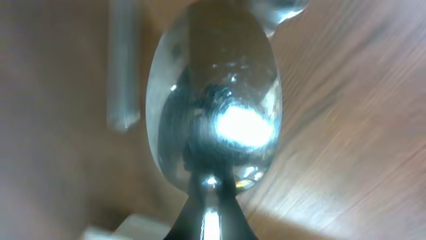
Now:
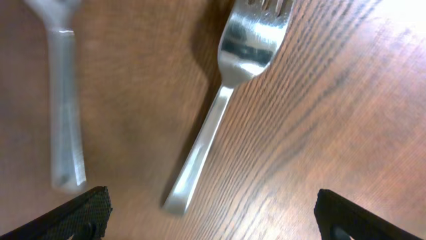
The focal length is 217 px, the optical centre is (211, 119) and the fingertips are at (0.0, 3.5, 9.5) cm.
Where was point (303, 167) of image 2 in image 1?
[327, 128]
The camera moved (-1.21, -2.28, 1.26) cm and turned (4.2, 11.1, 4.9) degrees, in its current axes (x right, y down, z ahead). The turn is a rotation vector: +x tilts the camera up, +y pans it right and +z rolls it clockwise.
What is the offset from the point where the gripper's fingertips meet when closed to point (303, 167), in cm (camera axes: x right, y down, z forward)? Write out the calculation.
Same point in image 1: (327, 128)
Lens distortion: small
With the camera's turn undone = (327, 128) rotated by (-4.2, -11.1, -4.9) degrees = (279, 135)
Shift in y = 135 − 167 = -32 px
Pixels from centre = 135 − 119 = 16 px
Depth = (focal length × move down − pixels from centre × move ahead) / shift = (217 × (-2.28) − 16 × 1.26) / (-32) = (-494.76 − 20.16) / (-32) = -514.92 / (-32) = 16.1 cm
Right of the camera = (x − centre x) × depth / focal length = (303 − 211) × 16.1 / 217 = 6.8 cm
Down from the camera = (y − centre y) × depth / focal length = (167 − 119) × 16.1 / 217 = 3.6 cm
From the fingertips = (right, down, depth) − fingertips = (6.8, 3.6, 16.1) − (0.0, 3.5, 9.5) = (6.8, 0.1, 6.6) cm
Would closing now pinch that exact spot? no
